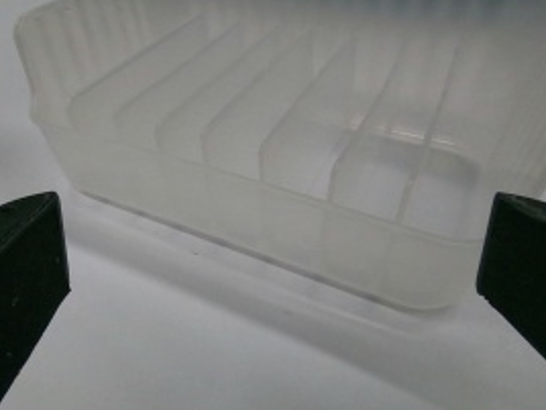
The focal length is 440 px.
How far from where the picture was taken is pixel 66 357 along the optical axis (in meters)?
0.172

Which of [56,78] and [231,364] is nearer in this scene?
[231,364]

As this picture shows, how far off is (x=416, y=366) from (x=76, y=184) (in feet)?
0.617

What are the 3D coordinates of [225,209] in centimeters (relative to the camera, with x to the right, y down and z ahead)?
(-2.1, 0.2, 18.9)

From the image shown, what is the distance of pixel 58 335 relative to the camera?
7.03 inches

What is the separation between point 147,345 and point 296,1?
0.203 m

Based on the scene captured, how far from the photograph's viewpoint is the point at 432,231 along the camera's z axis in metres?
0.226

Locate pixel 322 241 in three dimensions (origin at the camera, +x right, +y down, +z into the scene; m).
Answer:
(0.019, 0.014, 0.173)

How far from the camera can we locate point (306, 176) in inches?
9.71

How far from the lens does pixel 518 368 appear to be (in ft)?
0.573

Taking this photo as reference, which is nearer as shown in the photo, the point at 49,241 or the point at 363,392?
the point at 49,241

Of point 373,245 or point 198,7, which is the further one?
point 198,7

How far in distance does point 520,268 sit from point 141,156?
0.148 m

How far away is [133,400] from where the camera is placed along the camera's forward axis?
0.161 m

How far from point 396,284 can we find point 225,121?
9.5 cm

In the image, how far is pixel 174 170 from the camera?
0.609 ft

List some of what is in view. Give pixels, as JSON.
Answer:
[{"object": "tub", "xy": [310, 121]}]

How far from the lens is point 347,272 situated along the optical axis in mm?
180
